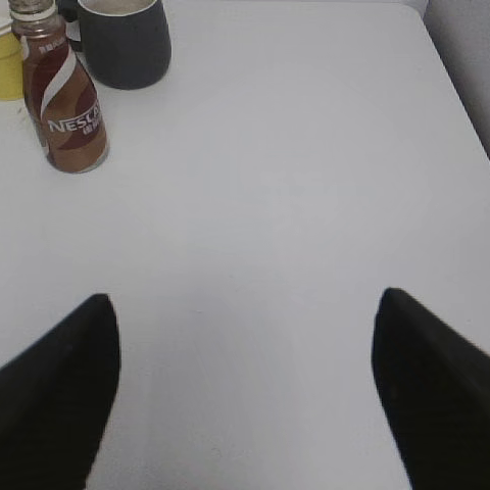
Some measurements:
Q1. how far do the fingers have to go forward to get to the black cup seen at [126, 38]
Report lengths in m.
A1. 0.412 m in the pointing direction.

Q2. How far do I shift left or right to line up with the black cup seen at [126, 38]? Report lengths in m.
A2. 0.109 m left, more or less.

Q3. In the camera's picture, would you move the gripper up or down to point at the black cup seen at [126, 38]?
A3. Head up to aim at the black cup seen at [126, 38].

